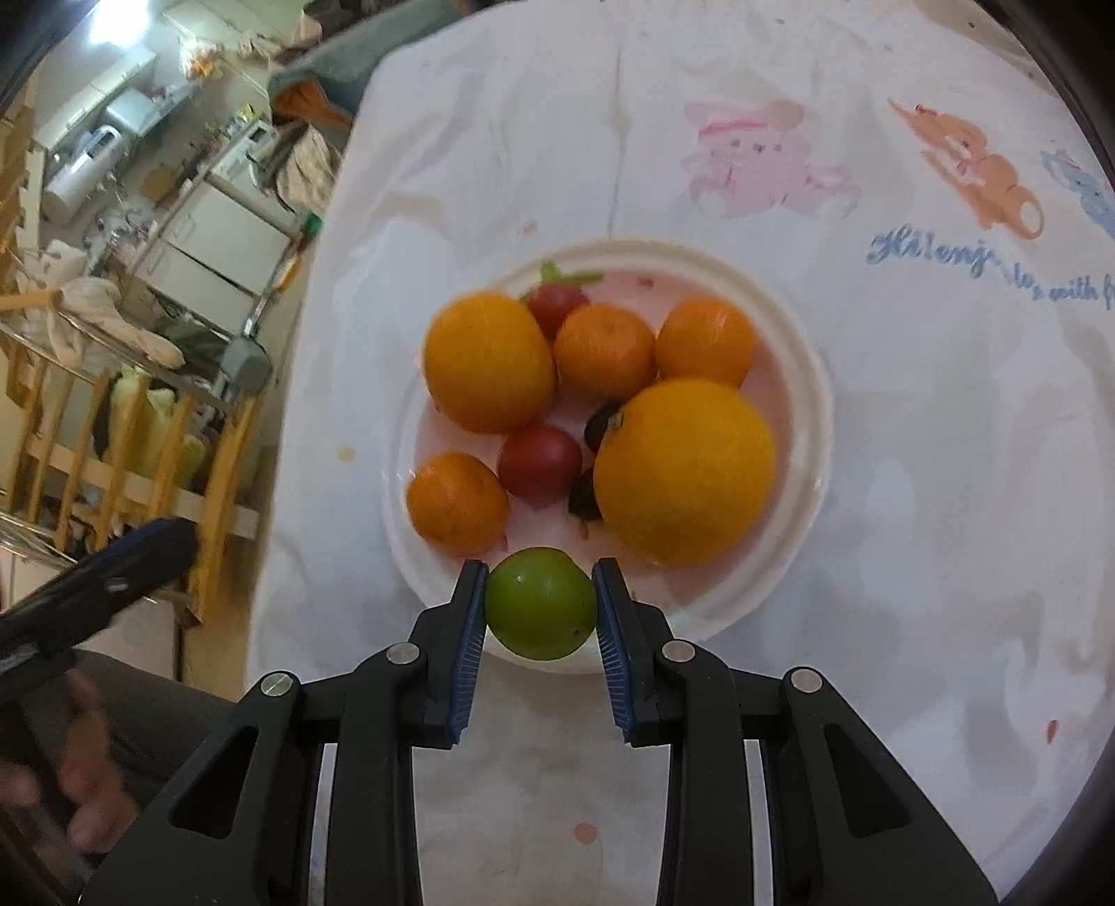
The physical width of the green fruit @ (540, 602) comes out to 0.031 metres.
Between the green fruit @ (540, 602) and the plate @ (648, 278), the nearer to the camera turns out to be the green fruit.
